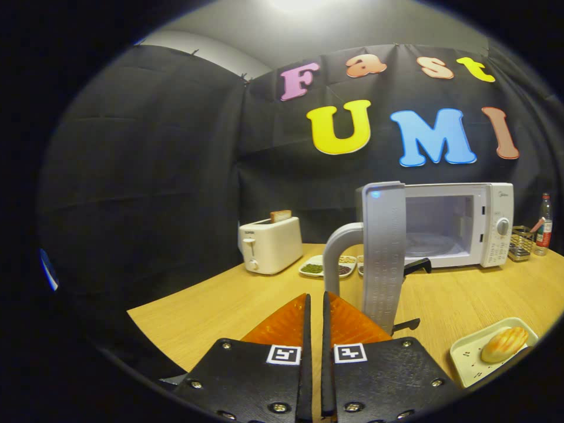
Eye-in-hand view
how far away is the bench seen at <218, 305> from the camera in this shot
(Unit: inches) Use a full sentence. In camera coordinates, the bench seen at <218, 305> has a depth of 14.6 in.
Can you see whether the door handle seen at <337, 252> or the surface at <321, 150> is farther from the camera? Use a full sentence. For the door handle seen at <337, 252> versus the surface at <321, 150>, the deeper object is the surface at <321, 150>.
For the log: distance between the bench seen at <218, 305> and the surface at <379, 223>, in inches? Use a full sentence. The distance of the bench seen at <218, 305> from the surface at <379, 223> is about 16.0 in.
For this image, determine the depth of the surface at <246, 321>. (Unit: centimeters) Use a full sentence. From the viewpoint of this photo, the surface at <246, 321> is 30.7 cm away.
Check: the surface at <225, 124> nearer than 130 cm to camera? Yes.
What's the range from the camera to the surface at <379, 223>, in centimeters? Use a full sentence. In camera coordinates, the surface at <379, 223> has a depth of 11.5 cm.
